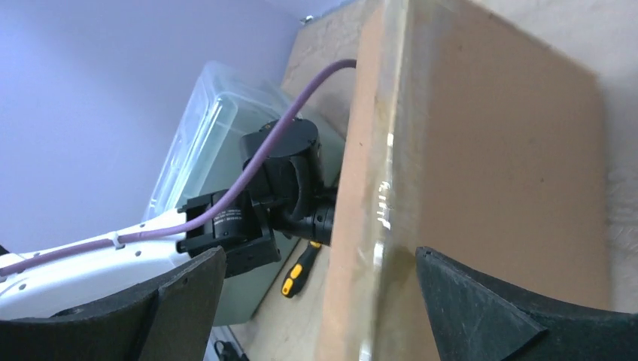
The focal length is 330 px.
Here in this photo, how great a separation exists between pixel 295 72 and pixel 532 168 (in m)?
0.646

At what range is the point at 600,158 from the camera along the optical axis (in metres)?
0.246

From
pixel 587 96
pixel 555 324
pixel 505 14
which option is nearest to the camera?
pixel 555 324

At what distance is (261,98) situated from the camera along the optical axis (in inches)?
17.10

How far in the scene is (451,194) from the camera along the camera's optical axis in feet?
0.536

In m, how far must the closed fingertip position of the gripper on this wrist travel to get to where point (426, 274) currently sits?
0.048

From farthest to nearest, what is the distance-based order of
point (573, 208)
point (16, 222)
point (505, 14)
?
point (16, 222)
point (505, 14)
point (573, 208)

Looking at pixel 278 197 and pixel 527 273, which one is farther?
pixel 278 197

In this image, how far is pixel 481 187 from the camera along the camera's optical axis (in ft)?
0.575

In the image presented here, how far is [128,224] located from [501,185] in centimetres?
74.6

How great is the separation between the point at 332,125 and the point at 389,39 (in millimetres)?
414

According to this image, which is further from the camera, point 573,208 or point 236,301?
point 236,301

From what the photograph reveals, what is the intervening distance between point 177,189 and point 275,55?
20.46 inches

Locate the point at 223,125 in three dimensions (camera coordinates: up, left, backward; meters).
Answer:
(0.073, 0.125, -0.399)

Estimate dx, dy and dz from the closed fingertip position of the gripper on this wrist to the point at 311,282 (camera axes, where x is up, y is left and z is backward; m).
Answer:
(-0.123, 0.019, -0.354)

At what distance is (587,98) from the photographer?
0.815ft

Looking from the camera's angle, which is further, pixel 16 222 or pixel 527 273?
pixel 16 222

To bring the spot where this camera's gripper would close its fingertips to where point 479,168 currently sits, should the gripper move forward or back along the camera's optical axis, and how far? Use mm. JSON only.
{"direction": "forward", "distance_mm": 29}

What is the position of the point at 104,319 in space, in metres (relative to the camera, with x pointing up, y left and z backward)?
(-0.027, 0.044, -0.064)

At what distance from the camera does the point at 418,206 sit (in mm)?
150

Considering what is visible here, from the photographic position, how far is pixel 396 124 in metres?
0.148

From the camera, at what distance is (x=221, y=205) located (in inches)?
11.12

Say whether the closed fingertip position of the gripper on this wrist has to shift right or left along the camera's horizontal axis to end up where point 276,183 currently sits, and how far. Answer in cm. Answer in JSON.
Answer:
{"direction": "left", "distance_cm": 4.0}

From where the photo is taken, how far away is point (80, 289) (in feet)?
0.907

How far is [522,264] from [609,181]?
126mm

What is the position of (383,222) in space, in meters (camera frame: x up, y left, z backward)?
(-0.016, -0.025, -0.139)

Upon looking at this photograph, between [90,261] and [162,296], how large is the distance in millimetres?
254
